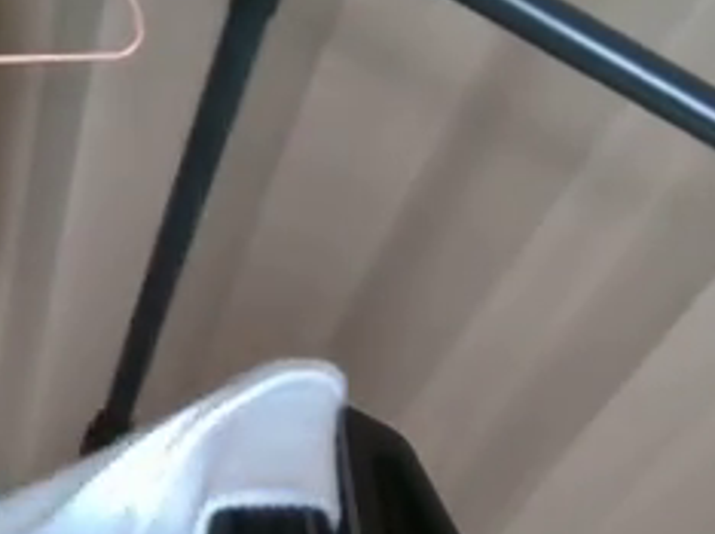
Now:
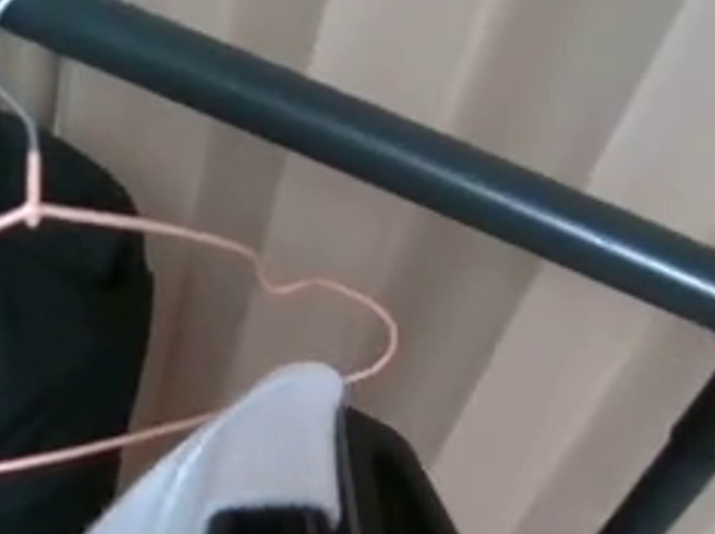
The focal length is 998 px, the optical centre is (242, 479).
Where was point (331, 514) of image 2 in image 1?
on the gripper
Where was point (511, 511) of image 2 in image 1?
[333, 304]
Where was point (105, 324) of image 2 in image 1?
out of view
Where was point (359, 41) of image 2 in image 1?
out of view
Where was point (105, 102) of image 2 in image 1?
out of view
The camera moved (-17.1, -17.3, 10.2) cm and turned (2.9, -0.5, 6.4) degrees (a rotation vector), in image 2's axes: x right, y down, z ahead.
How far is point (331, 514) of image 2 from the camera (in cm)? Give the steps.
In image 1: it moves with the camera, so can't triangulate
Depth ~ 10.9 cm
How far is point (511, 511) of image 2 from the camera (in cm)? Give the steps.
In image 1: (333, 304)
Lens distortion: small
Without the rotation = (333, 304) rotated by (-2.9, 0.5, -6.4) degrees = (324, 346)
Disparity in x = 324 - 511 = -187 px
Pixels from centre = 324 - 242 = 82 px
Depth = (focal length * move right - pixels from centre * move ahead) / disparity = (998 * (-17.1) - 82 * 10.2) / (-187) = (-17065.8 - 836.4) / (-187) = -17902.2 / (-187) = 95.7 cm
